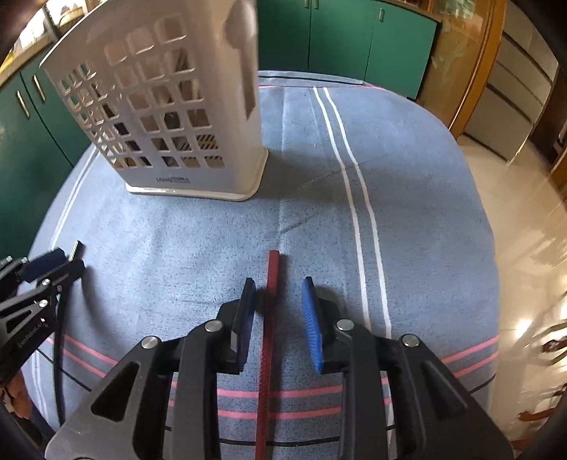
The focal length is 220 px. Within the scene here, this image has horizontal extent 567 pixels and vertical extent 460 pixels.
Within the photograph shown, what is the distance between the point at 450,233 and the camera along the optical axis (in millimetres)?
144

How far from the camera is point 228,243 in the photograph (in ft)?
0.48

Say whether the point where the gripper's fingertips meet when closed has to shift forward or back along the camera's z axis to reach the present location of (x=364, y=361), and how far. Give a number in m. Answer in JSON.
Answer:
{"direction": "back", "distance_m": 0.072}

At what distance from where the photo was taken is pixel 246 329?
8.6cm

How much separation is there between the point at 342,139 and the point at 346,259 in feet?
0.40

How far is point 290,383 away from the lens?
0.10 m

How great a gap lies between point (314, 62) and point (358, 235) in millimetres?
1650

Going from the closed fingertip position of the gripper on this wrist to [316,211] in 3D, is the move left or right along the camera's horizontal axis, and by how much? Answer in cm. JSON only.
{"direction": "right", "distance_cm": 2.5}

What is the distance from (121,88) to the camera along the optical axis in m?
0.08

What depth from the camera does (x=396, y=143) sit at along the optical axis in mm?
192

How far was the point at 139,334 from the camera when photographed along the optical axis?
11.2 centimetres

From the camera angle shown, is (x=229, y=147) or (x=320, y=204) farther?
(x=320, y=204)

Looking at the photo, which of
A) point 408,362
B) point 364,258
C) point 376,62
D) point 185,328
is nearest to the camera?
point 408,362

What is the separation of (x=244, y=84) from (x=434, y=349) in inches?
8.21

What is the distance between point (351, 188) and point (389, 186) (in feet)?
0.12

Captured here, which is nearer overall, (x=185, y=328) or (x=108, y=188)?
(x=185, y=328)

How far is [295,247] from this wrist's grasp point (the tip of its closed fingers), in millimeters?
30

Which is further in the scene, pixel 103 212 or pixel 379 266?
pixel 103 212

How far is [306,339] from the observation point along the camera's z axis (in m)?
0.11

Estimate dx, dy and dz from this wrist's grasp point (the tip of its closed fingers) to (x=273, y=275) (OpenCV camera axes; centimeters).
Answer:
(-0.6, -0.8, 0.5)

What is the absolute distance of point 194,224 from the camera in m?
0.15

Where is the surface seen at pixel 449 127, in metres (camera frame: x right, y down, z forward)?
(0.882, -0.531, 0.787)

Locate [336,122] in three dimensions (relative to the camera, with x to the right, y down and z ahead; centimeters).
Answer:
(5.9, -11.5, 20.8)

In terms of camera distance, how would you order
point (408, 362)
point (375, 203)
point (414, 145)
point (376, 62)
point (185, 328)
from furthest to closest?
point (376, 62)
point (414, 145)
point (375, 203)
point (185, 328)
point (408, 362)

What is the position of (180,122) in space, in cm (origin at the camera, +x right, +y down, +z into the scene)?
(-5.7, -6.1, 10.4)

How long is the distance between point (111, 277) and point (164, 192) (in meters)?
0.09

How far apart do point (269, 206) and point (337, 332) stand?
0.11m
